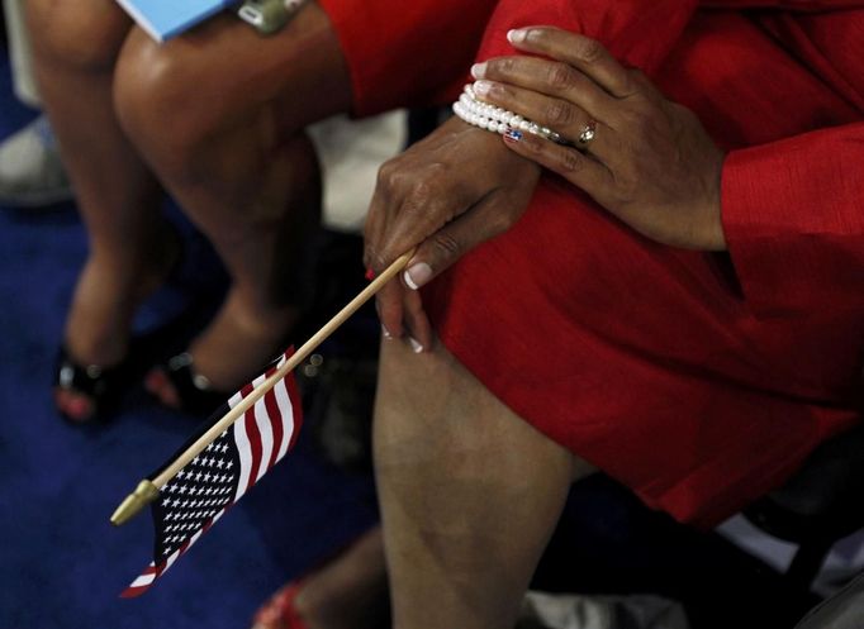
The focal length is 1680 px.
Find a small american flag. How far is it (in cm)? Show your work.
Pixel: (222, 472)
Edges: (123, 596), (290, 351)
Size in pixels = √((290 - 123)² + (596 - 351)²) = 297 px
Real size ≈ 17.3 cm
Distance = focal length × real size / size in pixels = 1680 × 17.3 / 297 = 97.9 cm
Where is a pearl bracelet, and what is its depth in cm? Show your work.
Pixel: (498, 118)
Edges: (454, 103), (569, 143)
Size in pixels = √((569 - 454)² + (143 - 103)²) = 122 px
Real size ≈ 7.5 cm
Distance = focal length × real size / size in pixels = 1680 × 7.5 / 122 = 103.3 cm
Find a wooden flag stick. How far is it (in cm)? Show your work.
Pixel: (248, 401)
Edges: (112, 523), (413, 252)
Size in pixels = √((413 - 112)² + (523 - 252)²) = 405 px
Real size ≈ 22.3 cm
Distance = focal length × real size / size in pixels = 1680 × 22.3 / 405 = 92.5 cm
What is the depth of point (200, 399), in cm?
150.9
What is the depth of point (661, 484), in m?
1.108
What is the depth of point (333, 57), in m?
1.235
